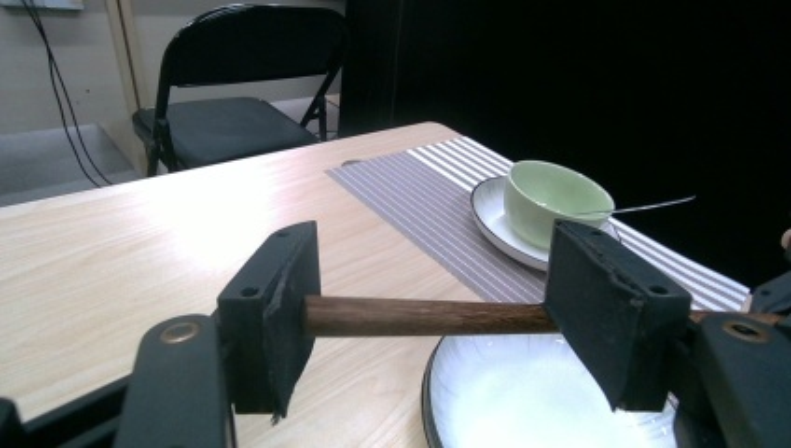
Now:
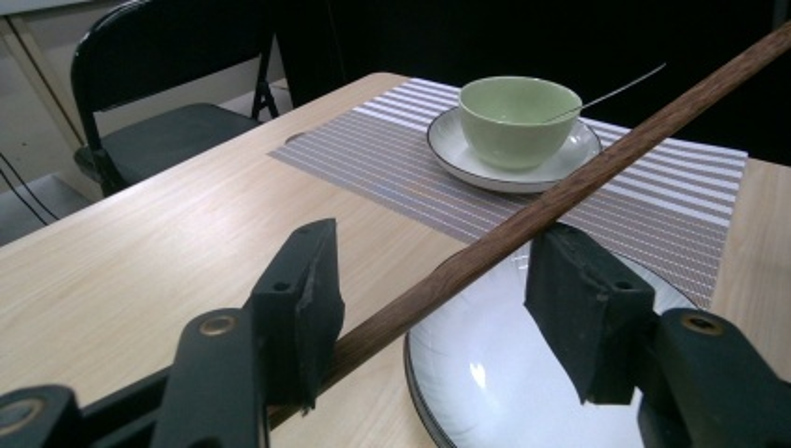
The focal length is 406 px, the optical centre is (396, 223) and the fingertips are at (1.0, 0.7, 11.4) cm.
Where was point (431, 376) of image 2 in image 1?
[442, 409]
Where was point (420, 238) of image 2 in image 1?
[446, 285]
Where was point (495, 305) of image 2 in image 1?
[504, 364]
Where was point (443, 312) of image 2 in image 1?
[459, 357]
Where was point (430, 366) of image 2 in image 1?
[441, 400]
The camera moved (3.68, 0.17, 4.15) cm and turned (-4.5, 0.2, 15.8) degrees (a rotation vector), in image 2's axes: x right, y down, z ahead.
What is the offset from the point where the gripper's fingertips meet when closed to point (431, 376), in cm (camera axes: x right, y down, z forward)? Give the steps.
Same point in image 1: (442, 409)
Lens distortion: small
Corrected for the turn = (442, 409) rotated by (4.5, -0.2, -15.8) degrees = (482, 353)
Disparity in x = 482 - 431 = 51 px
Pixels from centre = 482 - 396 = 86 px
Depth = (focal length · move right - pixels from centre · move ahead) / disparity = (406 · 3.68 - 86 · 4.15) / 51 = (1494.08 - 356.9) / 51 = 1137.18 / 51 = 22.3 cm
Right of the camera = (x - centre x) · depth / focal length = (431 - 396) · 22.3 / 406 = 1.9 cm
Down from the camera = (y - centre y) · depth / focal length = (376 - 223) · 22.3 / 406 = 8.4 cm
From the fingertips = (right, down, depth) - fingertips = (1.9, 8.4, 22.3) - (1.0, 0.7, 11.4) = (0.9, 7.7, 10.9) cm
Would the fingertips close on that exact spot? no
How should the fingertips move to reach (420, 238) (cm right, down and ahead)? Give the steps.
Same point in image 1: (446, 285)
Lens distortion: small
Corrected for the turn = (446, 285) rotated by (4.5, -0.2, -15.8) degrees = (455, 237)
Disparity in x = 455 - 420 = 35 px
Pixels from centre = 455 - 396 = 59 px
Depth = (focal length · move right - pixels from centre · move ahead) / disparity = (406 · 3.68 - 59 · 4.15) / 35 = (1494.08 - 244.85) / 35 = 1249.23 / 35 = 35.7 cm
Right of the camera = (x - centre x) · depth / focal length = (420 - 396) · 35.7 / 406 = 2.1 cm
Down from the camera = (y - centre y) · depth / focal length = (238 - 223) · 35.7 / 406 = 1.3 cm
From the fingertips = (right, down, depth) - fingertips = (2.1, 1.3, 35.7) - (1.0, 0.7, 11.4) = (1.1, 0.6, 24.3) cm
Would the fingertips close on that exact spot? no
